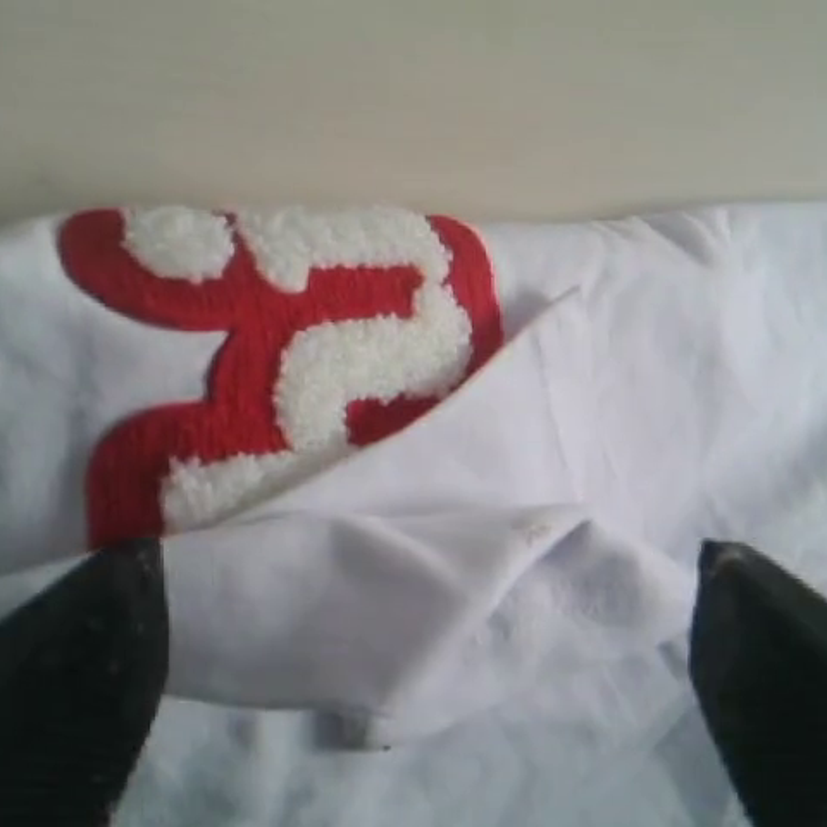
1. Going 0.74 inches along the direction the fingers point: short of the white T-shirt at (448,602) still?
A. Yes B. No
A
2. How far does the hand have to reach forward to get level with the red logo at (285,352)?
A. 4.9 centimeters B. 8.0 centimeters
A
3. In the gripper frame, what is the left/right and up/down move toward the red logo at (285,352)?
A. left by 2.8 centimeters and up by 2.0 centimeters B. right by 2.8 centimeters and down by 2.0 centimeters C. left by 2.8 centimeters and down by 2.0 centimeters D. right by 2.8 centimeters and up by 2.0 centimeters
A
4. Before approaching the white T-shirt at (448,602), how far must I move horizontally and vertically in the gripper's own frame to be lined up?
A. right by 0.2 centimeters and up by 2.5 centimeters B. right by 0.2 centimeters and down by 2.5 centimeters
B
